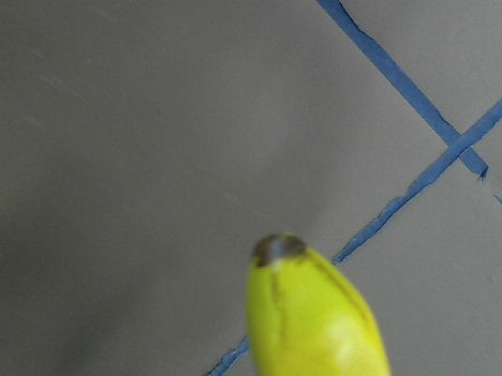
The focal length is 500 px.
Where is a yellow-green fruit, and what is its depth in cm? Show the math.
Location: (313, 333)
Edges: (247, 319), (373, 319)
Span in the image = 373 - 247 = 126 px
Real span: about 4.5 cm
Distance from the camera = focal length * real span / span in the image = 500 * 4.5 / 126 = 17.9 cm
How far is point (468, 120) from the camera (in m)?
0.303
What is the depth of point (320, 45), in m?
0.289
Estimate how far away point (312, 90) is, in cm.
29.3
